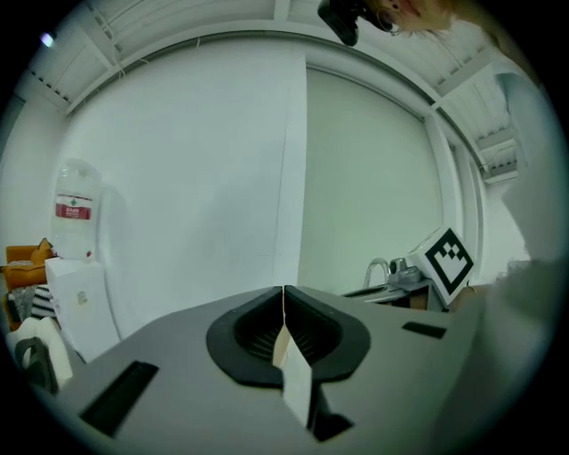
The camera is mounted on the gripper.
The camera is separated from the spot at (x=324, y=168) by 26.9 in.
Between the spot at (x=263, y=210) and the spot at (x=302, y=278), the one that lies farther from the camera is the spot at (x=302, y=278).
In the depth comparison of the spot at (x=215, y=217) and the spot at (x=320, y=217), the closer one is the spot at (x=215, y=217).
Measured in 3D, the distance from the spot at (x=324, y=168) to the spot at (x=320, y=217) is 10.8 in.
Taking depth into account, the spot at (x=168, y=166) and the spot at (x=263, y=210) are 18.6 in apart.
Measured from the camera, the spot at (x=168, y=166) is 17.6 in away.
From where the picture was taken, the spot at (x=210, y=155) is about 18.5 in away.
